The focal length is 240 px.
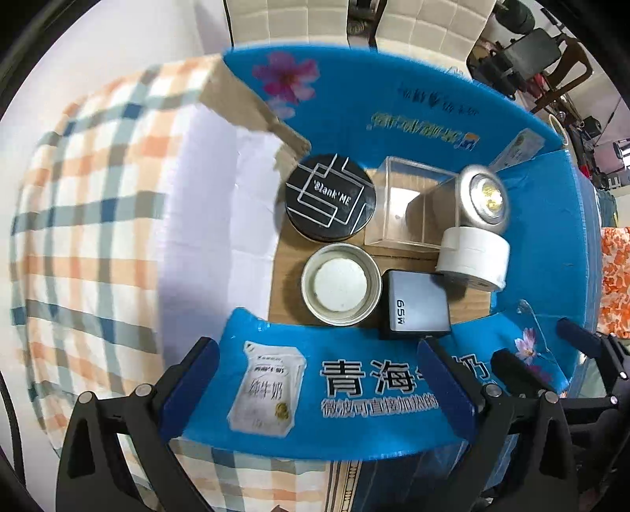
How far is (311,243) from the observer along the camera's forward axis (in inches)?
8.31

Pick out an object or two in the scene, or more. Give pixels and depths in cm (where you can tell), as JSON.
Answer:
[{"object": "metal jar lid", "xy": [341, 284], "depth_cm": 18.7}, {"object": "clear plastic cube box", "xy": [410, 204]}, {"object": "checked cloth", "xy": [99, 196]}, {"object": "blue milk carton box", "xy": [543, 243]}]

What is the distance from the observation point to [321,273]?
186 millimetres

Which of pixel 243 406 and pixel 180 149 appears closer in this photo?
pixel 180 149

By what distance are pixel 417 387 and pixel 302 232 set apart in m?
0.149

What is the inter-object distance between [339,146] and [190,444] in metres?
0.365

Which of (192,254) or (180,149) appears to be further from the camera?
(192,254)

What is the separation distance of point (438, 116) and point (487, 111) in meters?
0.048

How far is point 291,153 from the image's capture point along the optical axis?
19.9 centimetres

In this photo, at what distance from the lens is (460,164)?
19.6cm

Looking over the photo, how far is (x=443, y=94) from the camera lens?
0.430 feet

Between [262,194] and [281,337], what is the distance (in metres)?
0.120

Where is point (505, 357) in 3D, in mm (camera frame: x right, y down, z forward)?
(112, 53, 101)

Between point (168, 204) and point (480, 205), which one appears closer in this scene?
point (168, 204)

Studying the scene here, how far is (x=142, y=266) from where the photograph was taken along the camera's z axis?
0.672 feet

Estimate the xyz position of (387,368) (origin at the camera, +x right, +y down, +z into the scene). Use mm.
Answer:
(54, 77, 168)

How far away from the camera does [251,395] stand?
0.137 metres

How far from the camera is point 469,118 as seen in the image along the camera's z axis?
14.4 centimetres
